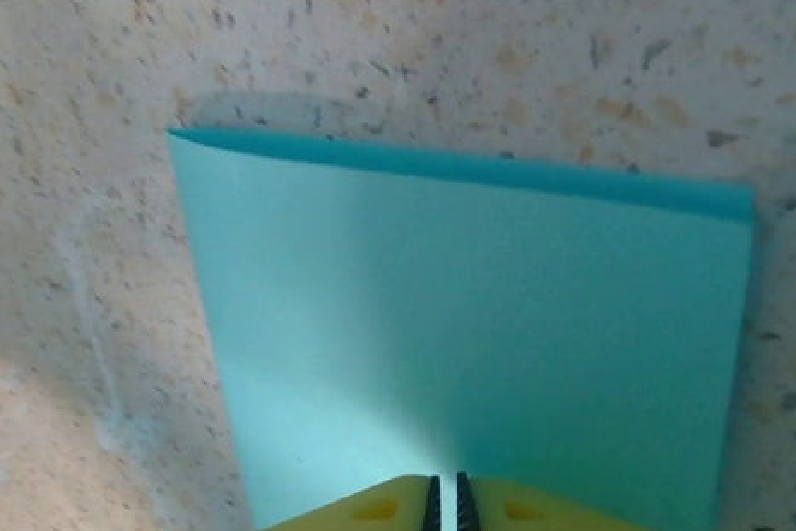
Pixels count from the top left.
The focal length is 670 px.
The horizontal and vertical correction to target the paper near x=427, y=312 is zero centimetres left and two centimetres up.
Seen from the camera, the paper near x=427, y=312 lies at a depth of nine centimetres.
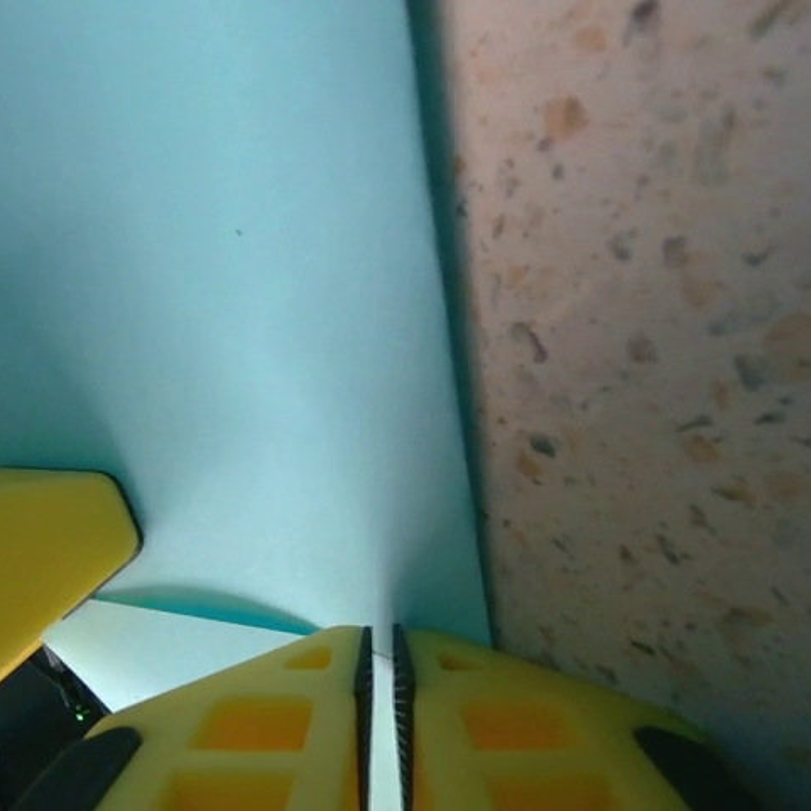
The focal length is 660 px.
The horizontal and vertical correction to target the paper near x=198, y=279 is two centimetres left and five centimetres up.
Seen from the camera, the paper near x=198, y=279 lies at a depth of nine centimetres.
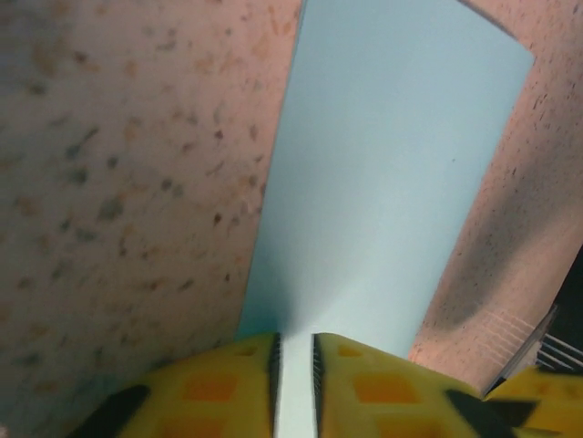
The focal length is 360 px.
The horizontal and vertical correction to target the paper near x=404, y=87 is three centimetres right and six centimetres up.
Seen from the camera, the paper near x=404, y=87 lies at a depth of nine centimetres.
